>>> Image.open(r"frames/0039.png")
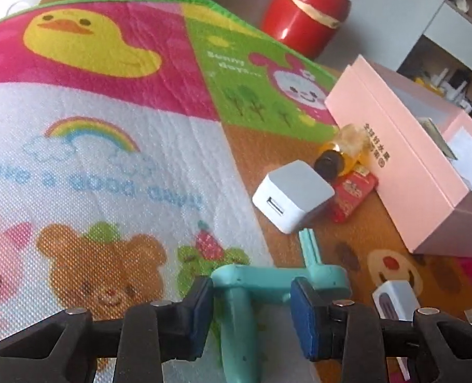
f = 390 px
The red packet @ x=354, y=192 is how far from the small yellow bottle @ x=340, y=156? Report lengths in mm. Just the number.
29
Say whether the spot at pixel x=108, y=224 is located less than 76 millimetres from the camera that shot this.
No.
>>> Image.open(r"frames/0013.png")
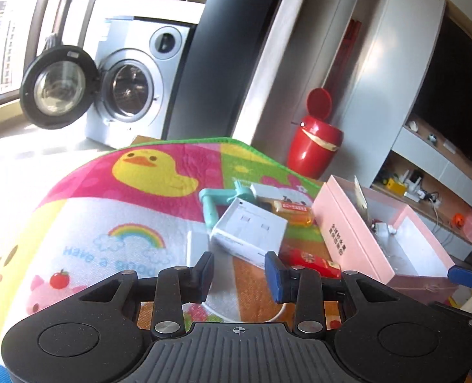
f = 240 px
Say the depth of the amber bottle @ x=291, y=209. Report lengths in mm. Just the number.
306
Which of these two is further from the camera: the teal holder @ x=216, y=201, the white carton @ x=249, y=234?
teal holder
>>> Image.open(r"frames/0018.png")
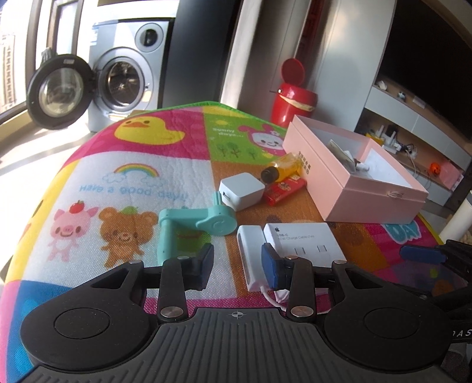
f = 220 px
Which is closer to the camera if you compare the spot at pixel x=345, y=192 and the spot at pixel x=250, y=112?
spot at pixel x=345, y=192
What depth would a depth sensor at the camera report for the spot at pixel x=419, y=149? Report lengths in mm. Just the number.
1793
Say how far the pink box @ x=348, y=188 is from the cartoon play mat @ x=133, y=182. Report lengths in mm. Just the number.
242
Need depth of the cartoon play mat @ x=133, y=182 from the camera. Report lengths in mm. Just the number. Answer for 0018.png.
227
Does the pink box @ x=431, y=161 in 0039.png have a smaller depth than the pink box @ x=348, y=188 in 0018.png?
No.
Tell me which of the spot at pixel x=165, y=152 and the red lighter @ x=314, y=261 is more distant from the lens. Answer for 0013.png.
spot at pixel x=165, y=152
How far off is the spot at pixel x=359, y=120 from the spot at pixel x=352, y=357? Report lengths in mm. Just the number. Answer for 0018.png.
1911
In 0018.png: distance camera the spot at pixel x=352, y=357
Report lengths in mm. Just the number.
39
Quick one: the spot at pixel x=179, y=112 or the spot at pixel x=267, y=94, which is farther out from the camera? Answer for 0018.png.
spot at pixel x=267, y=94
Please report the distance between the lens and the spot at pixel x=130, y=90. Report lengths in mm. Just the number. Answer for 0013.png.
1273
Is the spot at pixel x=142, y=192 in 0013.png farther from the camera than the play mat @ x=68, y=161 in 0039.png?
Yes.
